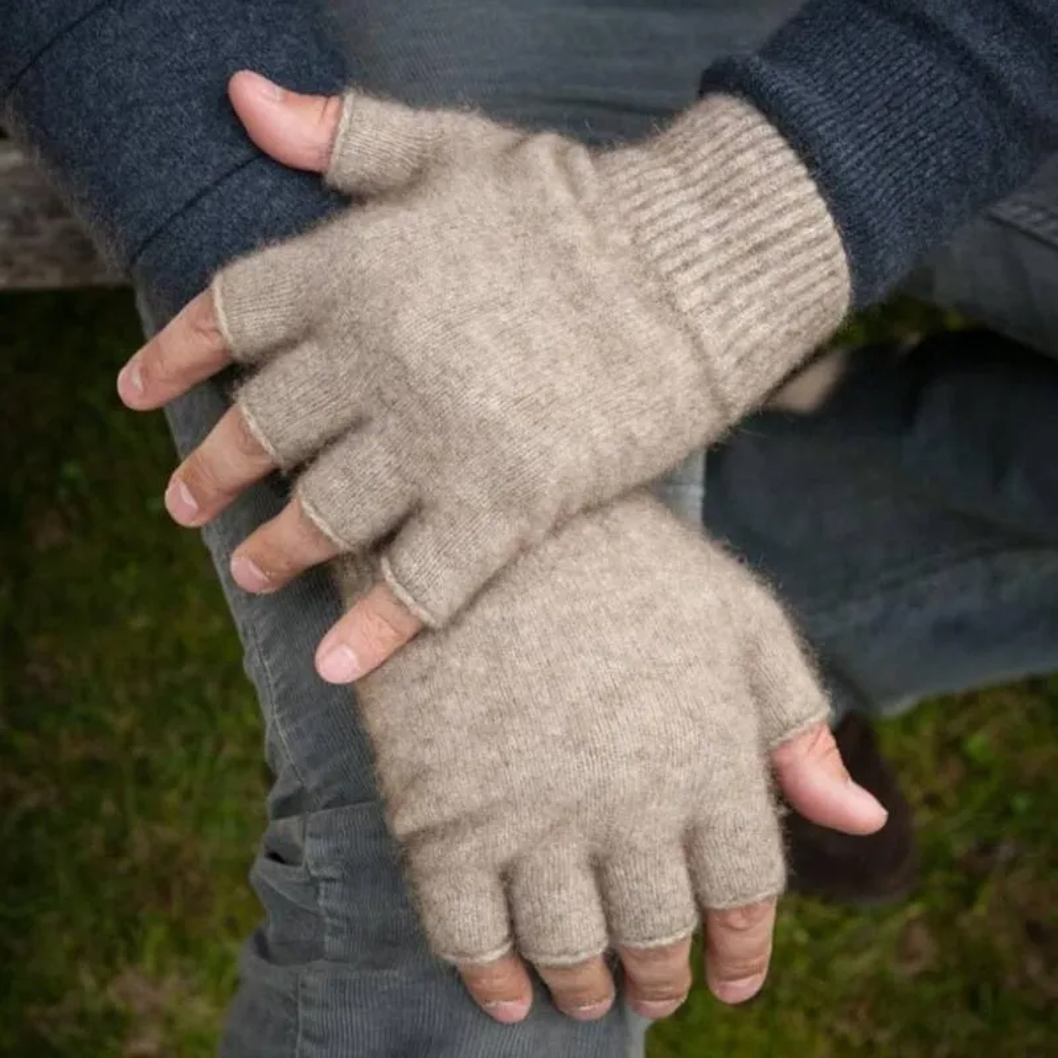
larger of pair the ribbed cuff at pixel (735, 241) and the beige knit glove at pixel (521, 325) ... The beige knit glove
the ribbed cuff at pixel (735, 241) depth (from camera) ... 65.6 cm
estimated width of the beige knit glove at pixel (521, 325) ... 13.1 cm
